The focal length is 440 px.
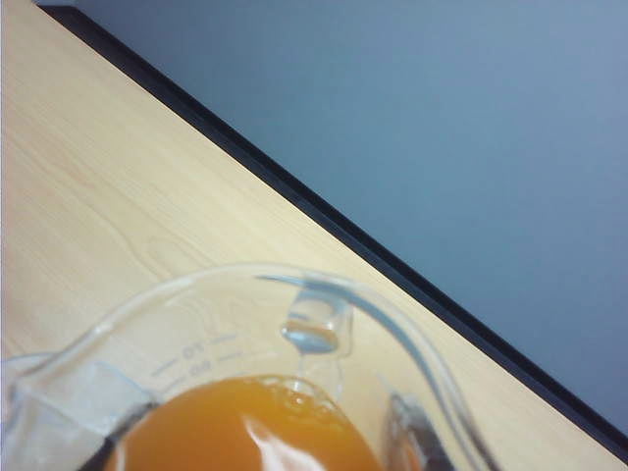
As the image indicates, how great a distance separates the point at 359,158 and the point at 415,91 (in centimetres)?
32.4

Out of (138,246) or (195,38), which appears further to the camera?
(195,38)

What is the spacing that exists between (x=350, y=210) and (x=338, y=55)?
0.600 m

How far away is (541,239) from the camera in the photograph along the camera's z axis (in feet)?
5.172

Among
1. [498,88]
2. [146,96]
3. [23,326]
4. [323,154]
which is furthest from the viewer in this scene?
[323,154]

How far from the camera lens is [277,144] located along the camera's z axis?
185.5 cm

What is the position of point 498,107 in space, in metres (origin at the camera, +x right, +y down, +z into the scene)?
(0.569, -0.402, 1.422)

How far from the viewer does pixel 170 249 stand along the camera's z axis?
0.442 m

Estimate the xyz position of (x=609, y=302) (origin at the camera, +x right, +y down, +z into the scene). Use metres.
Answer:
(1.016, 0.240, 1.569)

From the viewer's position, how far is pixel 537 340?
1.779 m

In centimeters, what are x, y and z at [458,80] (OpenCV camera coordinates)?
(44.7, -49.2, 144.0)

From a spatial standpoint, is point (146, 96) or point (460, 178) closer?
point (146, 96)

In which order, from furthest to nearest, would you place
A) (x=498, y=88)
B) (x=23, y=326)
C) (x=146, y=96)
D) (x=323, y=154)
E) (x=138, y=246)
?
1. (x=323, y=154)
2. (x=498, y=88)
3. (x=146, y=96)
4. (x=138, y=246)
5. (x=23, y=326)

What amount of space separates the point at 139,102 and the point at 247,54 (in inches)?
49.19

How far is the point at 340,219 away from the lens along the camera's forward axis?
1.890 metres

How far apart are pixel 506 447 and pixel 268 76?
62.21 inches

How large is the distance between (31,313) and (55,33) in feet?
1.556

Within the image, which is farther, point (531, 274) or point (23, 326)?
point (531, 274)

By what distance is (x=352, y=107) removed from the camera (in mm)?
1642

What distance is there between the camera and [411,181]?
5.474ft

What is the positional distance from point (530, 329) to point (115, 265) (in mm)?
1741

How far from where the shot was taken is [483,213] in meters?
1.617

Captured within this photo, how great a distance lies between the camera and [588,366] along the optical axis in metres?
1.718
